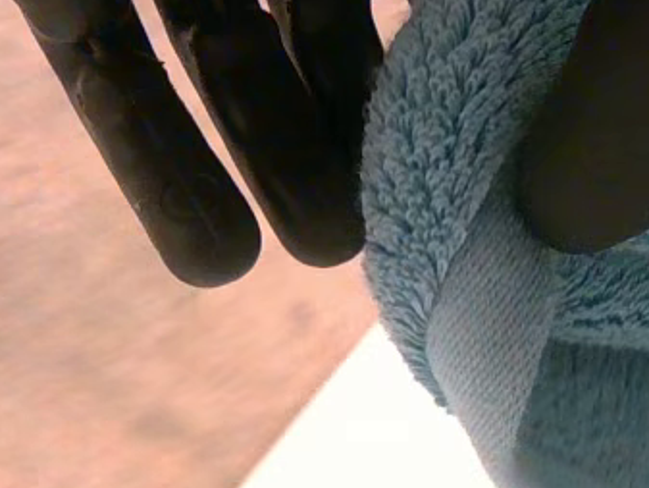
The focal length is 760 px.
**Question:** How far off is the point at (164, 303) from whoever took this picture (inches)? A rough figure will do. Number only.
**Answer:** 30

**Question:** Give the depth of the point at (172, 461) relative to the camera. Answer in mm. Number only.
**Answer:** 729

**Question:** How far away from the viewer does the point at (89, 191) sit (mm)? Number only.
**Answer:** 735

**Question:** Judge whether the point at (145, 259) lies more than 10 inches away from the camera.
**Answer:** yes

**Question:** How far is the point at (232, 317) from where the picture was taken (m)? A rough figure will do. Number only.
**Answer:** 0.78

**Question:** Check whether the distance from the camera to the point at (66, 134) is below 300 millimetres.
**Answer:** no

